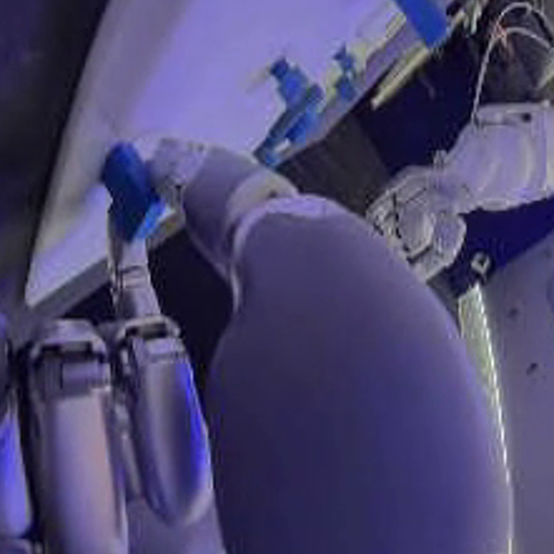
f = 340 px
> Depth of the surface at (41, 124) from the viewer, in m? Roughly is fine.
About 0.08m.
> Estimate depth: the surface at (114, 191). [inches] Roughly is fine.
About 4in.
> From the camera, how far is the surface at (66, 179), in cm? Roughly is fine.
About 10cm.
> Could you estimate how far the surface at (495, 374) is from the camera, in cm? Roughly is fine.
About 183cm.
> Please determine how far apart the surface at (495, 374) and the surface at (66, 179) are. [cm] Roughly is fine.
About 229cm.
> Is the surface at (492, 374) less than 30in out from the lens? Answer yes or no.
No.
